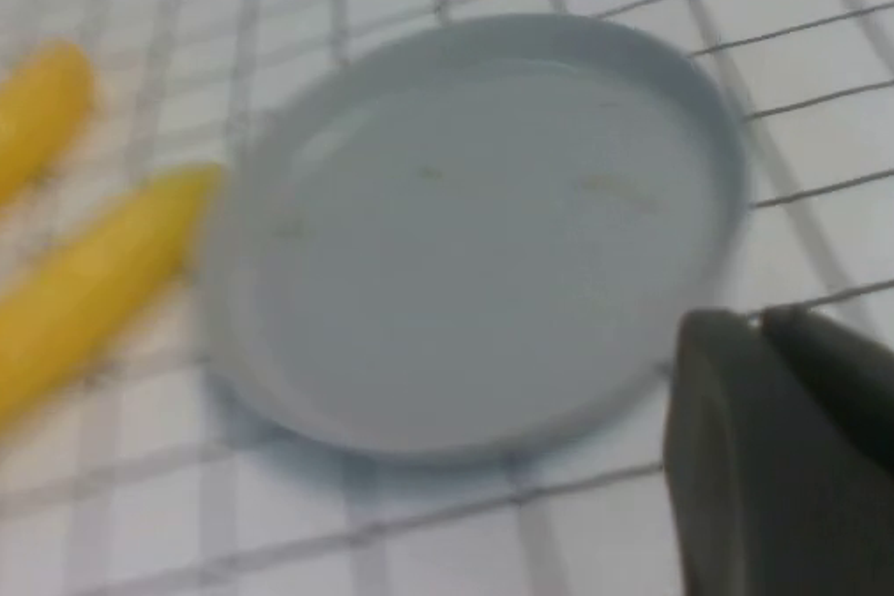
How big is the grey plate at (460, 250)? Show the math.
True size: about 18.2 cm
Edge pixels: (200, 278), (745, 197)
Size in pixels = sqrt((745 - 200)^2 + (278 - 197)^2) = 551 px
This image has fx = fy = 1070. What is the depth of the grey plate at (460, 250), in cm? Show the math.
Depth = focal length * true size / size in pixels = 1070 * 18.2 / 551 = 35.3 cm
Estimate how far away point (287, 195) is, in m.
0.41
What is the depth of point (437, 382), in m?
0.32
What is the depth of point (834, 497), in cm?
7.9
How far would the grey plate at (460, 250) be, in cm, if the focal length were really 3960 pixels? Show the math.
Depth = focal length * true size / size in pixels = 3960 * 18.2 / 551 = 130.8 cm
